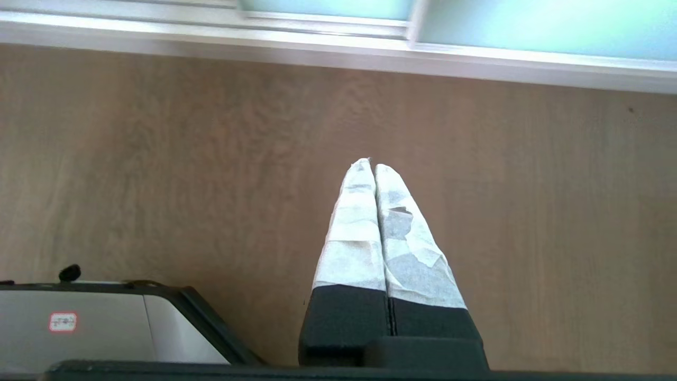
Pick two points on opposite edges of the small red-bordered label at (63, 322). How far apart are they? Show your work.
Physical span ≈ 3.1 cm
Endpoints: (49, 322), (76, 322)
Apparent span = 76 - 49 = 27 px
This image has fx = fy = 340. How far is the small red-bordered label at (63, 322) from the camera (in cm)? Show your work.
Depth = focal length · physical span / apparent span = 340 · 3.1 / 27 = 39.0 cm
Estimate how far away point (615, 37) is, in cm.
56.5
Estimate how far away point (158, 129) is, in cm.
69.3
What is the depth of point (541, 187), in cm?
67.0
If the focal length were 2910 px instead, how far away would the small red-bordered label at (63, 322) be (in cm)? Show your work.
Depth = focal length · physical span / apparent span = 2910 · 3.1 / 27 = 334.1 cm
